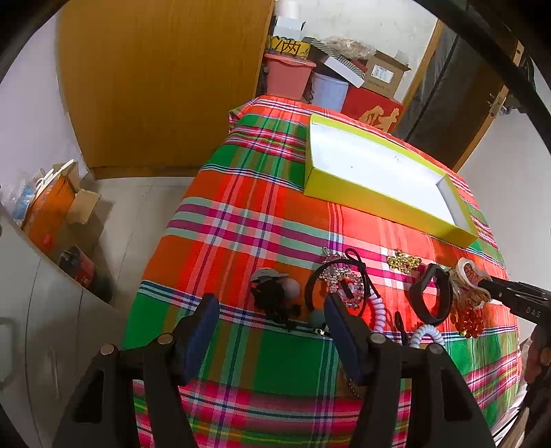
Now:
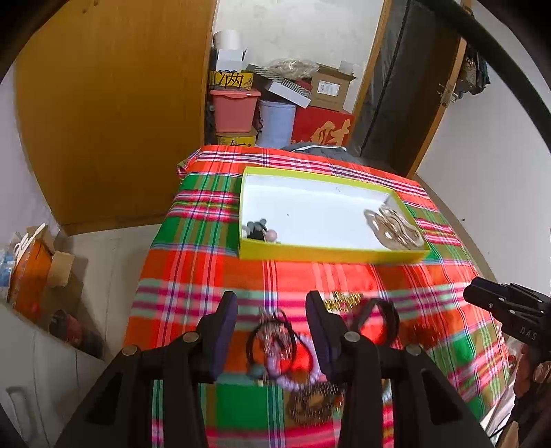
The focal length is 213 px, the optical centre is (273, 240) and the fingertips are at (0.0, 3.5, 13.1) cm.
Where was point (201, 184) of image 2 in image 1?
[261, 123]
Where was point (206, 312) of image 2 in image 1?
[262, 241]
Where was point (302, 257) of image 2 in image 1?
[368, 207]
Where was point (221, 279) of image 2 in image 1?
[283, 210]
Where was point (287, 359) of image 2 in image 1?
[356, 307]
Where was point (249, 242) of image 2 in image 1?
[321, 172]
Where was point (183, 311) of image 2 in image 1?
[234, 237]
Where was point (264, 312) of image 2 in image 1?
[331, 252]
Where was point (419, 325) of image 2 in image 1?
[464, 308]
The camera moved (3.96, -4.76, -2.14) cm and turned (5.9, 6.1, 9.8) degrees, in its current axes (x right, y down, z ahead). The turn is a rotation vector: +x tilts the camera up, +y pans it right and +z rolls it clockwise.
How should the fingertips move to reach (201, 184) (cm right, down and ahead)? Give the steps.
In image 1: (261, 123)
Lens distortion: too large to triangulate
Depth by eye ≈ 31.6 cm
Right of the camera ≈ -11.5 cm
Down from the camera ≈ -9.0 cm
From the fingertips = (right, down, depth) - fingertips = (-11.5, -9.0, 31.6) - (0.0, 3.5, 13.1) = (-11.5, -12.5, 18.5) cm
Between the fingers? no
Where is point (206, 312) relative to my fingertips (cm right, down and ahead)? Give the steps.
In image 1: (262, 241)
Lens distortion: too large to triangulate
Depth by eye ≈ 18.8 cm
Right of the camera ≈ -6.4 cm
Down from the camera ≈ 6.9 cm
From the fingertips = (right, down, depth) - fingertips = (-6.4, 6.9, 18.8) - (0.0, 3.5, 13.1) = (-6.4, 3.4, 5.7) cm
Between the fingers? no
